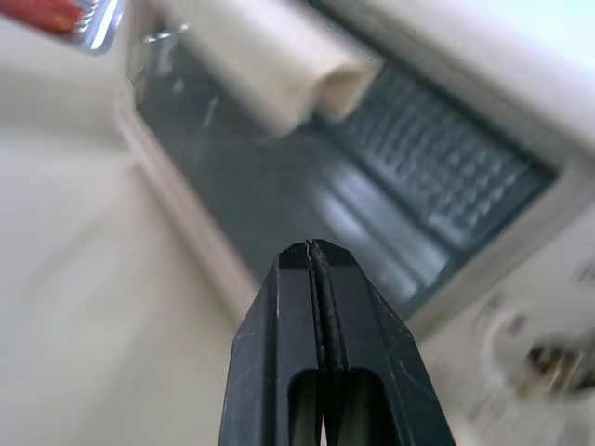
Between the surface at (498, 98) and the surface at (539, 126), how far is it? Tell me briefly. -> They're about 0.6 inches apart.
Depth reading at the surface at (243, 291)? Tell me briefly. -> Roughly 7.4 inches from the viewpoint.
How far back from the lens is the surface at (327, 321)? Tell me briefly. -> That's 2.6 inches.
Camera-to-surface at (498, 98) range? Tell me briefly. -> About 4.1 inches from the camera.
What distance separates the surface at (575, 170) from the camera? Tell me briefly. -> Around 3.8 inches.
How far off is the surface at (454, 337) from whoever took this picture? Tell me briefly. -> About 5.2 inches.
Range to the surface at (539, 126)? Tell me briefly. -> Its depth is about 3.8 inches.
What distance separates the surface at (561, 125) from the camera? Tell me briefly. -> It's about 3.6 inches away.
